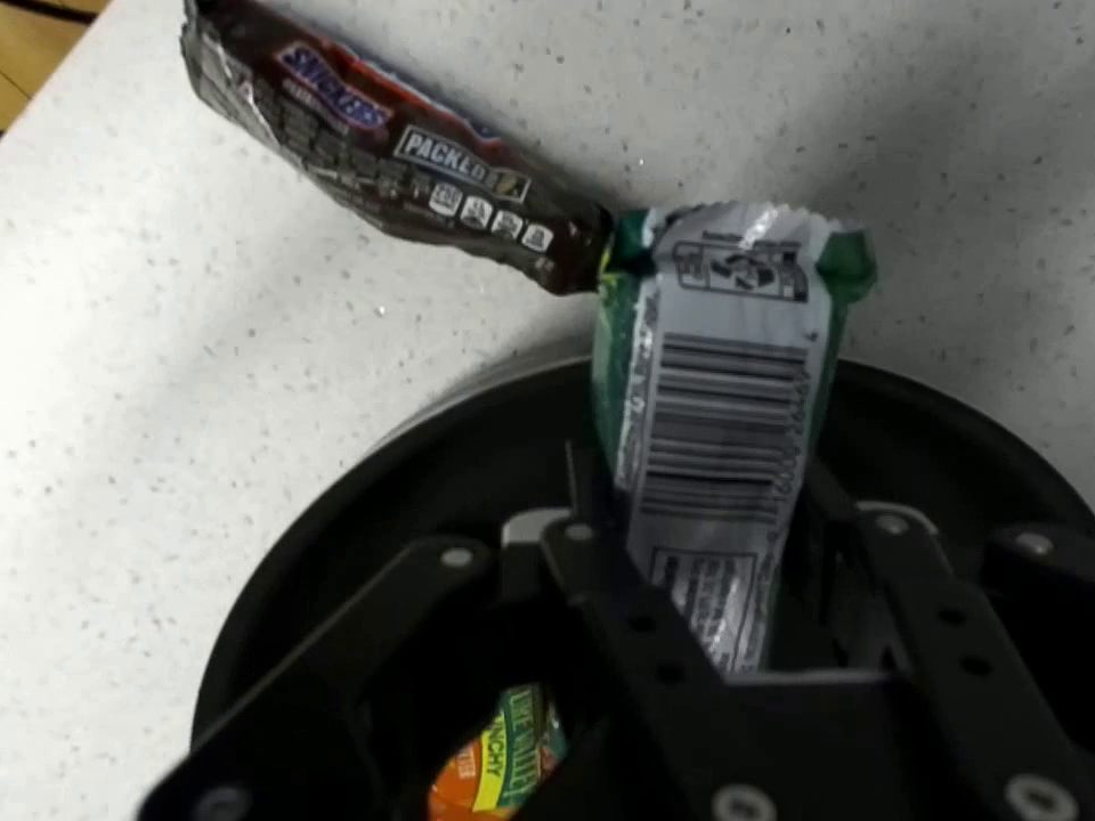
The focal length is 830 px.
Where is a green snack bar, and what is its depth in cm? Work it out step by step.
Pixel: (733, 281)
Opposite edges: (593, 391), (808, 454)
Size in pixels = √((808 - 593)² + (454 - 391)²) = 224 px
True size ≈ 4.0 cm
Depth = focal length · true size / size in pixels = 830 · 4.0 / 224 = 14.8 cm
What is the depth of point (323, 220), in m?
0.24
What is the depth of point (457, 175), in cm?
21.4
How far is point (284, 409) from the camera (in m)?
0.26
